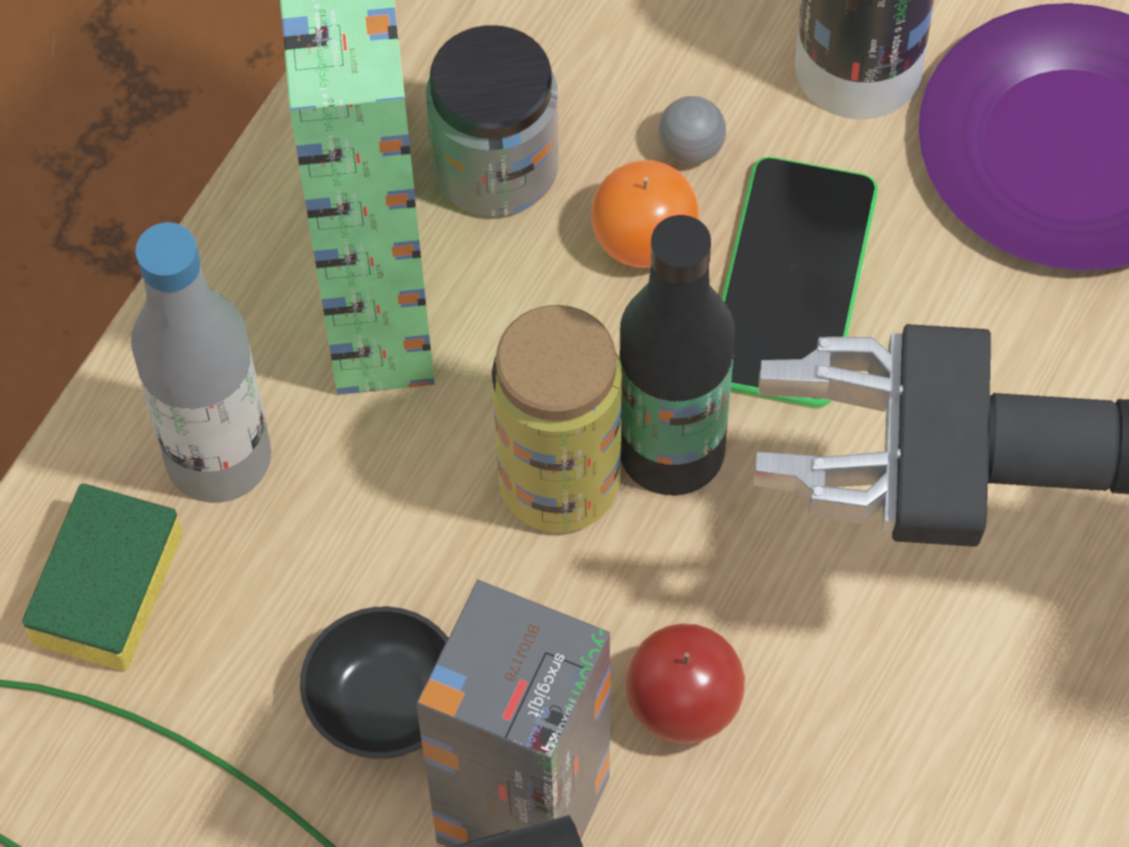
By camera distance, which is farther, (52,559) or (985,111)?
(985,111)

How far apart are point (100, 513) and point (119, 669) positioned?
86 mm

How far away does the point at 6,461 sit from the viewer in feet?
8.410

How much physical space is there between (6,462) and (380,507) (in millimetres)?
894

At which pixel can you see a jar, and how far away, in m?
(493, 120), 1.738 m

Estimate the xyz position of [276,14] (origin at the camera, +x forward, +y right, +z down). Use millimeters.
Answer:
(2756, -253, -359)

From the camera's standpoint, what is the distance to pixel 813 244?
1804mm

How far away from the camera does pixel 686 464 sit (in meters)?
1.709

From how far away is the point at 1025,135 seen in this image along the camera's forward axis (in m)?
1.840

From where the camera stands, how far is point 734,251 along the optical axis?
5.917 ft

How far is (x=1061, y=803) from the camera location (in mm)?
1660

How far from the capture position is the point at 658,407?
1649 millimetres

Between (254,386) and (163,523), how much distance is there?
96mm

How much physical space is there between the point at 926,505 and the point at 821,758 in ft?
0.631

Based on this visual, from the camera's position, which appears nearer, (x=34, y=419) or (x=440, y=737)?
(x=440, y=737)

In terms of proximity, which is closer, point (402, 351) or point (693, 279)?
point (693, 279)

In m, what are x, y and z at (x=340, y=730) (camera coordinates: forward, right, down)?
(1.672, -0.120, 0.164)

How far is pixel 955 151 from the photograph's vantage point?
71.94 inches
